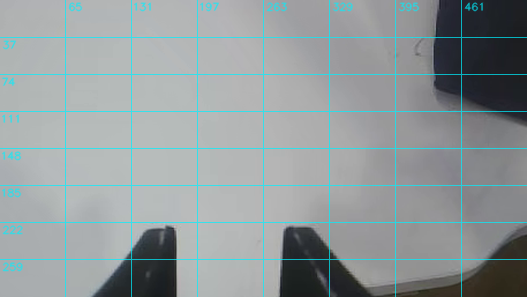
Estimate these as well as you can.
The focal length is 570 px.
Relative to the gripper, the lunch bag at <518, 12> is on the right.
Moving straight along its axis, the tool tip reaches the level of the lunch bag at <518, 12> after 265 millimeters.
